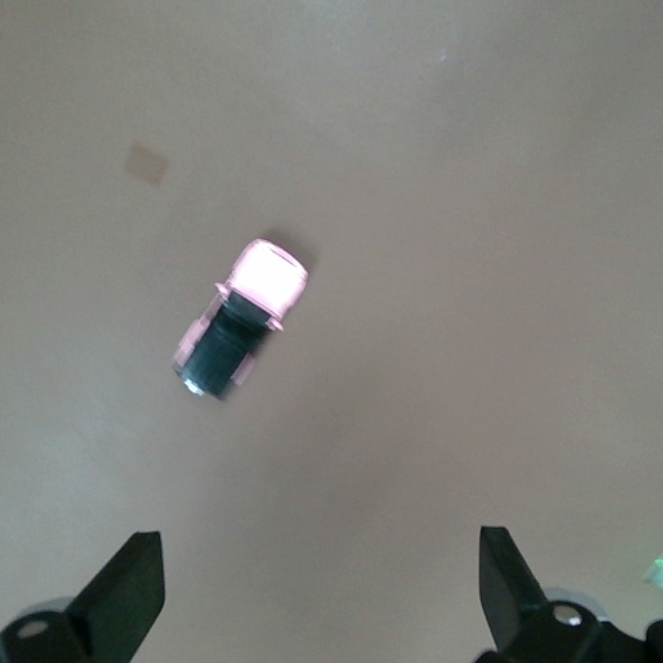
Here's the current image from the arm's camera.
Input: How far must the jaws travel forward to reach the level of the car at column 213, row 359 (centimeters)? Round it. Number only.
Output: 26
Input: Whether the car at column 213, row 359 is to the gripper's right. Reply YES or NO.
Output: NO
